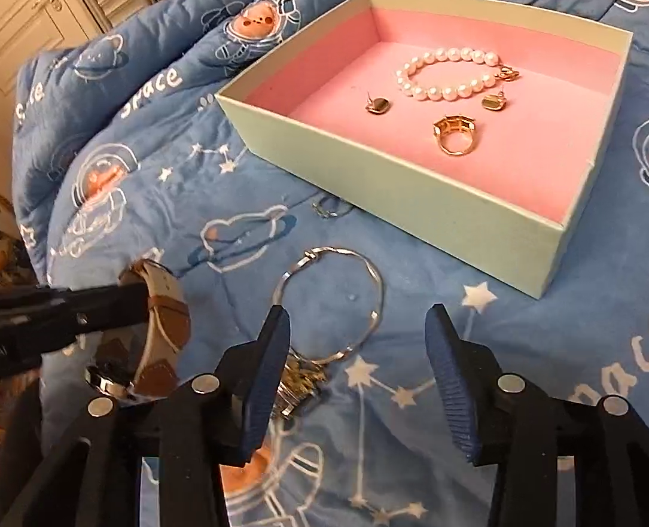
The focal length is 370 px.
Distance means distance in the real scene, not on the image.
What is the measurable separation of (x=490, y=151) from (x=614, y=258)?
8.5cm

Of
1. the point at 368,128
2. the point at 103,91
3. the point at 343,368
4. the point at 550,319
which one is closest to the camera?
the point at 550,319

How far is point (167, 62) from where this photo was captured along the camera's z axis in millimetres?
293

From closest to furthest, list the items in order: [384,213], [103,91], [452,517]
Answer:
1. [452,517]
2. [384,213]
3. [103,91]

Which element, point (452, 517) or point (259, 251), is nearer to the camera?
point (452, 517)

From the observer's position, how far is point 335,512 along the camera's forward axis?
111mm

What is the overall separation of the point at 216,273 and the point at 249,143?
8.7cm

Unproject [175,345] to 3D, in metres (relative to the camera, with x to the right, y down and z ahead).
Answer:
(-0.056, 0.032, 0.130)

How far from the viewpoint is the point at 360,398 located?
0.134 metres

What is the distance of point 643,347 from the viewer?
0.316 ft

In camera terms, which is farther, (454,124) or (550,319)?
(454,124)

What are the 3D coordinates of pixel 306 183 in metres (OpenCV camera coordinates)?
(-0.010, -0.045, 0.204)

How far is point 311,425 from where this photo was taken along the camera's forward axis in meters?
0.133

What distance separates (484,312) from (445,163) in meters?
0.083

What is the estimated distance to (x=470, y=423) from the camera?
0.229ft

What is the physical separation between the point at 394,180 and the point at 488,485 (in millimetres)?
116

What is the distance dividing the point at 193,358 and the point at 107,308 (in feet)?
0.153

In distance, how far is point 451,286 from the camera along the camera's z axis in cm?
14.3

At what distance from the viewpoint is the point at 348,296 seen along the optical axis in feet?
0.519

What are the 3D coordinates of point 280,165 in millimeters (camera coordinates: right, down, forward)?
(-27, -58, 213)

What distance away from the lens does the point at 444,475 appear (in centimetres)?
10.7

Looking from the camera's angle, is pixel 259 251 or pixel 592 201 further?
pixel 259 251
